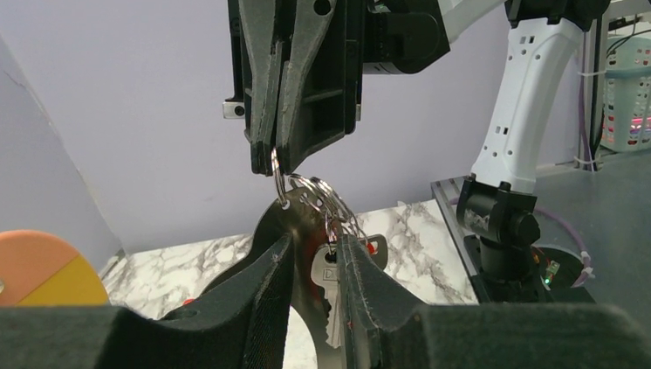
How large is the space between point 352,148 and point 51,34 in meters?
0.602

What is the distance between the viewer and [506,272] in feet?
1.589

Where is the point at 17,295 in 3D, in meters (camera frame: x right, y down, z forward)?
(-0.350, 0.125, 0.427)

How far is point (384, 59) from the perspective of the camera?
0.288 metres

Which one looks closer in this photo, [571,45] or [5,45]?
[571,45]

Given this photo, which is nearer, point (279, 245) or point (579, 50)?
point (279, 245)

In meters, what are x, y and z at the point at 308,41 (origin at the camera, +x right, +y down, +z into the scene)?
(-0.007, -0.061, 0.164)

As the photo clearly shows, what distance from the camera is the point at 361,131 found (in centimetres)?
76.0

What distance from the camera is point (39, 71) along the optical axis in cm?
74.4

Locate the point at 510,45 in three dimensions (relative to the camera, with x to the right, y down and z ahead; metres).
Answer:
(0.218, -0.162, 0.441)

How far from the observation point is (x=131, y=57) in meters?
0.726

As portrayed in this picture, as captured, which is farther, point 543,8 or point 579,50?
point 579,50

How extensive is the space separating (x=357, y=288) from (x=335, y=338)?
8.7cm

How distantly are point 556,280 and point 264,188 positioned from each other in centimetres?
57.3

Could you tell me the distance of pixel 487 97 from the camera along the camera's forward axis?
2.366 ft

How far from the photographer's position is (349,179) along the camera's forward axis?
806 mm

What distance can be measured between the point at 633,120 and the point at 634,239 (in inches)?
11.60

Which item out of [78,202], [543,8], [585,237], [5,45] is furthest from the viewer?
[78,202]

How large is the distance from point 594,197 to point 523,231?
0.984 feet

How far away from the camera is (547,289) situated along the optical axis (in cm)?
47.4

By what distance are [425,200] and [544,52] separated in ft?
1.471

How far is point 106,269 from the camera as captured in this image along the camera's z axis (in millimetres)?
830

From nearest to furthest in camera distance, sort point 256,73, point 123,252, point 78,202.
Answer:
point 256,73 < point 78,202 < point 123,252
